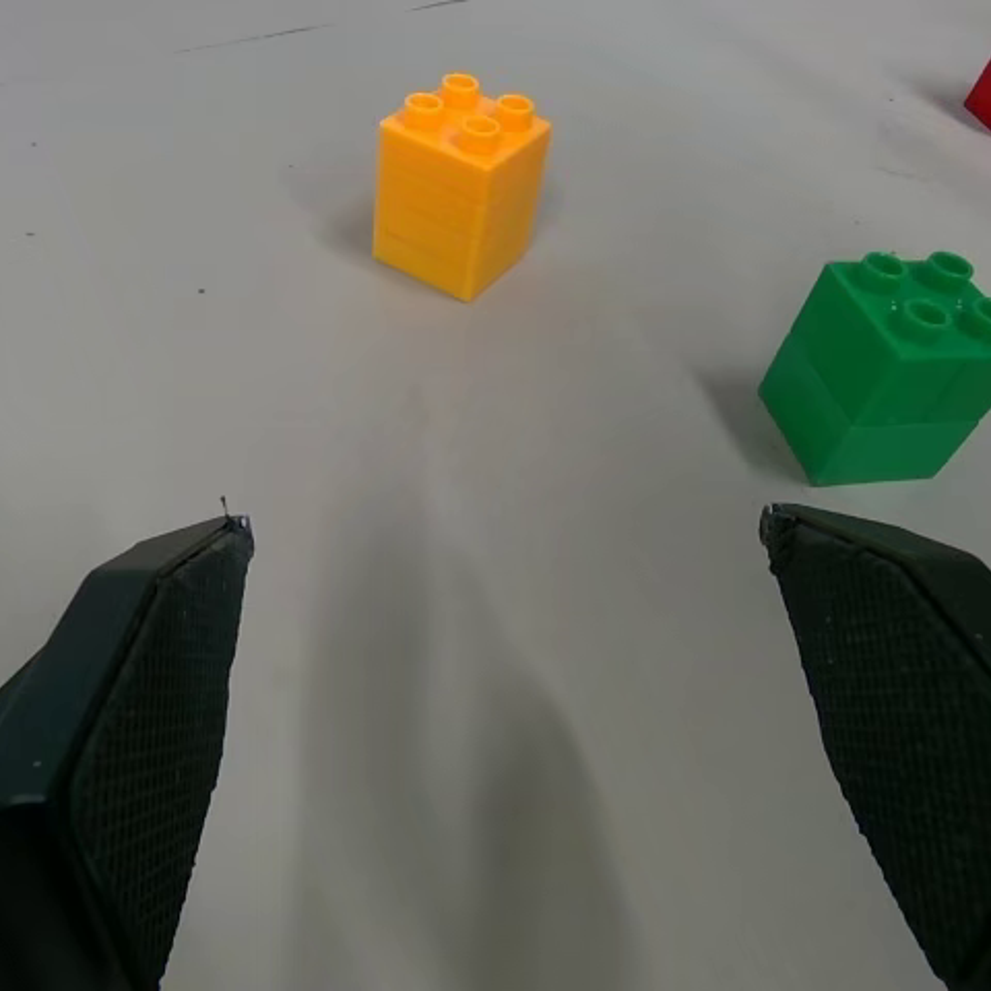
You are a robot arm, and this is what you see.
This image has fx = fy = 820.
width of the yellow-orange cube at 459,184? Round it. Write numbers in words.
Answer: Four centimetres
How far is the yellow-orange cube at 459,184 from me, looking through this camera? Round it. Write numbers in words.
Answer: Nineteen centimetres
